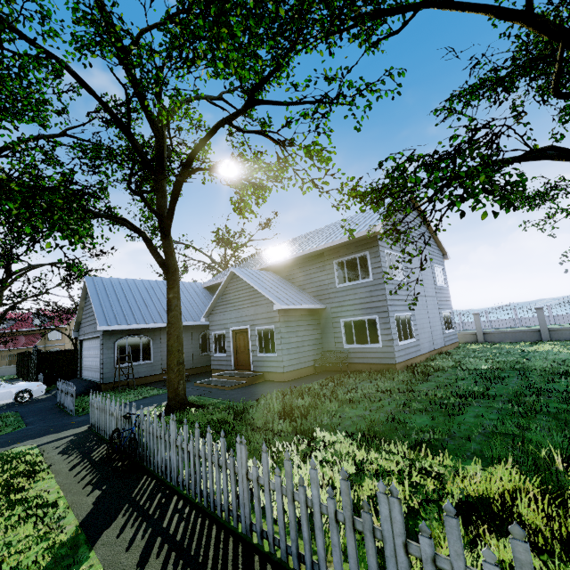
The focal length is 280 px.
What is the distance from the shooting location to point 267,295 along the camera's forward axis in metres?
13.2

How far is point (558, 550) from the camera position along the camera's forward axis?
8.89 feet

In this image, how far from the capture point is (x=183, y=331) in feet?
59.7

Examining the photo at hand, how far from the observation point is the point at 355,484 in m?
4.25

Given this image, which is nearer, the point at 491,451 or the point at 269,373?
the point at 491,451

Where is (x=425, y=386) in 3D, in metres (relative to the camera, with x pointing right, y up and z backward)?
(4.60, -3.34, -9.34)

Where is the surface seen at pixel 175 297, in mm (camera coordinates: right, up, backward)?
(-3810, -451, -9953)

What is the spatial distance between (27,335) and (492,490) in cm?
6240

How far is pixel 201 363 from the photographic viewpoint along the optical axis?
18.7 metres

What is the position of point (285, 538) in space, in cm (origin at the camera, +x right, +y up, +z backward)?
(0, -275, -310)

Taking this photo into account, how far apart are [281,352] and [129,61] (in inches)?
443

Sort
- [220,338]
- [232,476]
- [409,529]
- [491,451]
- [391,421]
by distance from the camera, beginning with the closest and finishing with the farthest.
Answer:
[409,529]
[232,476]
[491,451]
[391,421]
[220,338]

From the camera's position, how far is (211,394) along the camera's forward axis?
37.6 ft

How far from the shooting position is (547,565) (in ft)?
8.72

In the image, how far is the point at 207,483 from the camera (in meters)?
4.62

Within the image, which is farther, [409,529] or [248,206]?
[248,206]

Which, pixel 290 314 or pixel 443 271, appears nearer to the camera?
pixel 290 314

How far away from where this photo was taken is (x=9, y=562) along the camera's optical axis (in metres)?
3.45

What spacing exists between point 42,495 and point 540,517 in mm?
7249

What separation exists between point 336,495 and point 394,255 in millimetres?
12025

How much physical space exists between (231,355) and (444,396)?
10.5m

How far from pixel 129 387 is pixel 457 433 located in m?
15.1

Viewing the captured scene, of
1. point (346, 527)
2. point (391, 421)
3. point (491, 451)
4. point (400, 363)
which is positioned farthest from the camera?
point (400, 363)
